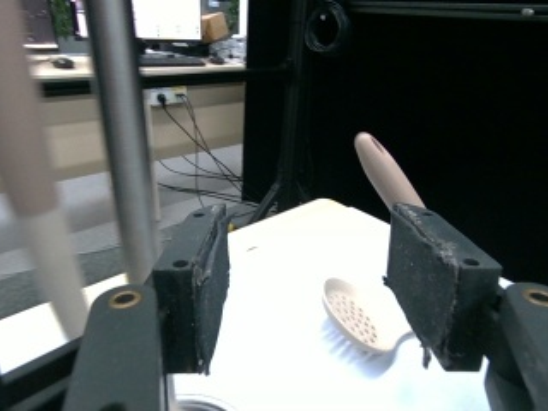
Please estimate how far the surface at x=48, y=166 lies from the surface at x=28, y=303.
158.0 centimetres.
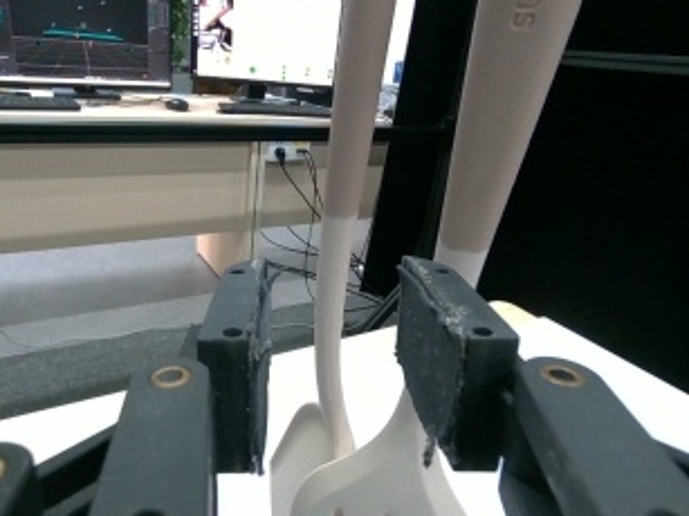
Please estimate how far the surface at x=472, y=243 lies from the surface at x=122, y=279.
218.0 centimetres.
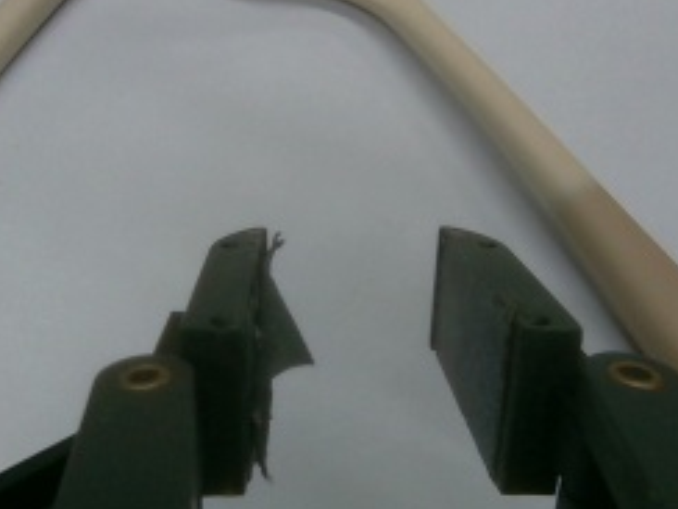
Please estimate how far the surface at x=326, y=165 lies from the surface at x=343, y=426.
7.9 centimetres.
